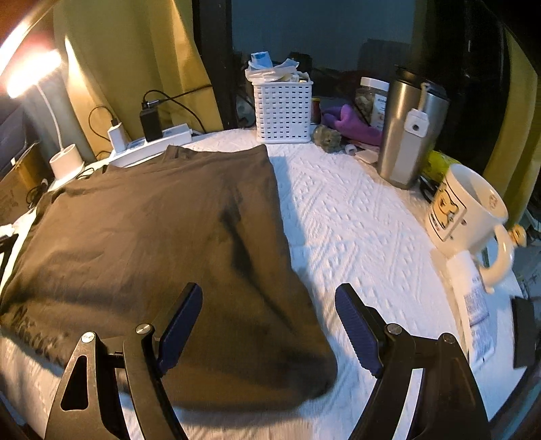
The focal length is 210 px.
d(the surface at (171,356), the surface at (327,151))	33.8 centimetres
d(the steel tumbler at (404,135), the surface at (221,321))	26.7 centimetres
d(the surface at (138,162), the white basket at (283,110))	29.2 centimetres
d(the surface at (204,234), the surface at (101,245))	14.6 centimetres
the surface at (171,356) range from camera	6.5 centimetres
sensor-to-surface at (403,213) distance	22.1 centimetres
